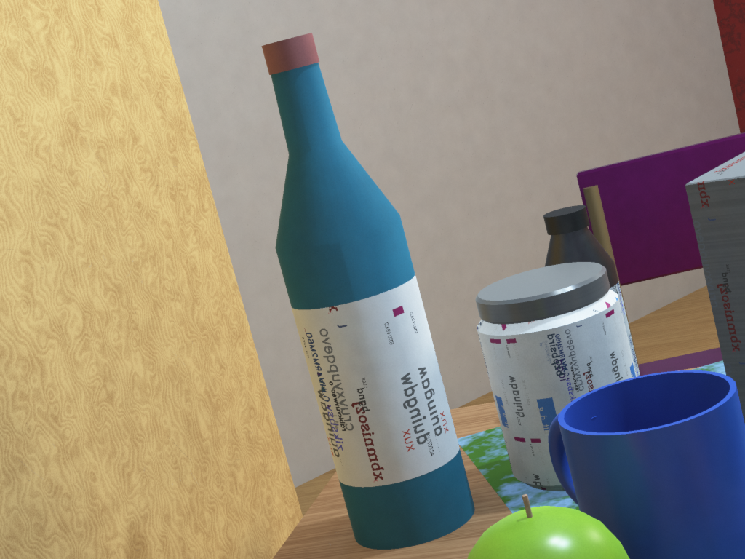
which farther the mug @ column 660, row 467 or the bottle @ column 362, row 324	The bottle
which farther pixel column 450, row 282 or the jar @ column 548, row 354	Pixel column 450, row 282
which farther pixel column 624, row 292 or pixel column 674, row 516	Pixel column 624, row 292
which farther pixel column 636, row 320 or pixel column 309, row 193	Pixel column 636, row 320
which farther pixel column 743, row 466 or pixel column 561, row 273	Pixel column 561, row 273
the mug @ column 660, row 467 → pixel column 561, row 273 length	224 millimeters
